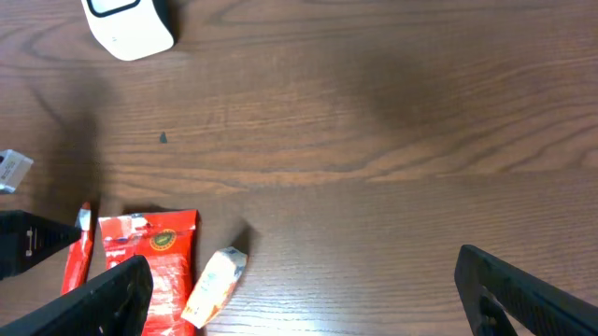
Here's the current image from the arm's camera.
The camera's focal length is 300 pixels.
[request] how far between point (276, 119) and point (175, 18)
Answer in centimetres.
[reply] about 22.3cm
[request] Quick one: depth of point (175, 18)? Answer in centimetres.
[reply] about 43.4cm
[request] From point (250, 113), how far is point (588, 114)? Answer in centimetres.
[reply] about 38.0cm
